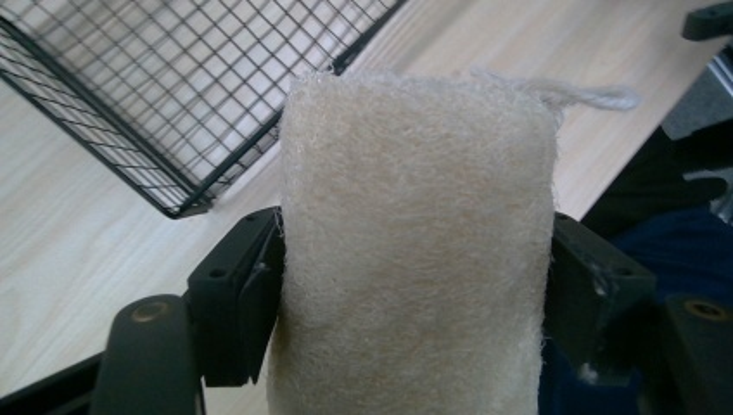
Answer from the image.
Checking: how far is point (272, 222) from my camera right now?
3.5 inches.
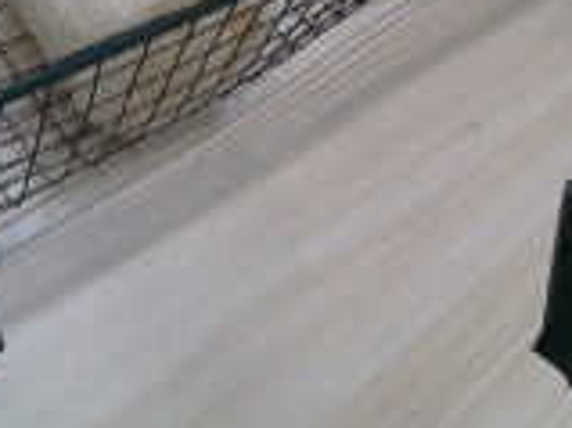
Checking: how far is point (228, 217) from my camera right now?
9.7 inches.
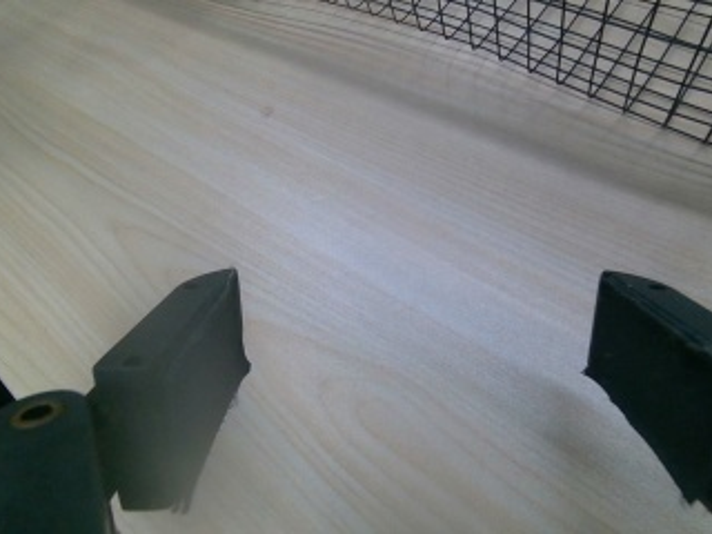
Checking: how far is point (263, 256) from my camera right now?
7.1 inches.
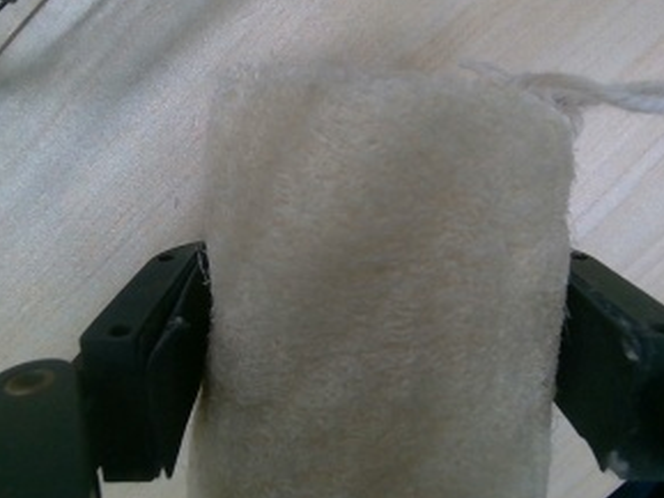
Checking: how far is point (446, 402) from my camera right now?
2.9 inches.
